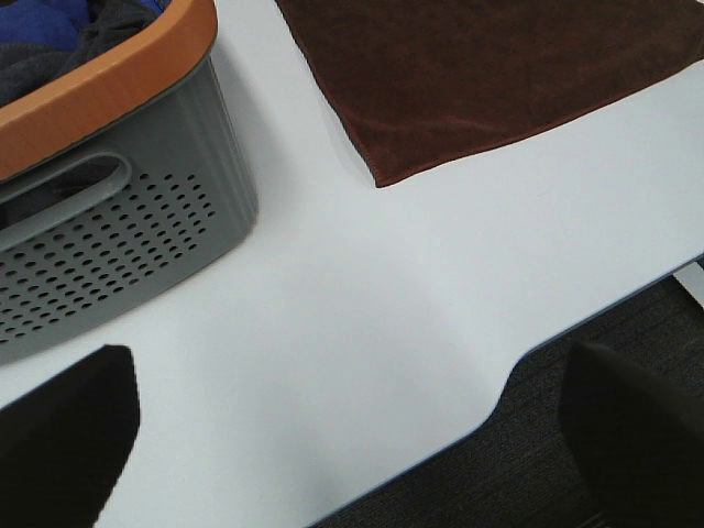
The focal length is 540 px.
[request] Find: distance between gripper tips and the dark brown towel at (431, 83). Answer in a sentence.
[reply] The dark brown towel at (431, 83) lies roughly 387 mm from the fingertips.
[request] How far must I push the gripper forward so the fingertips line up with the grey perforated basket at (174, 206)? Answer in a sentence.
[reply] To be level with the grey perforated basket at (174, 206), the gripper must still advance 201 mm.
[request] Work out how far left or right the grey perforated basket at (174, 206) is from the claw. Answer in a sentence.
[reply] The TCP must translate sideways to align with the grey perforated basket at (174, 206), by 99 mm to the left.
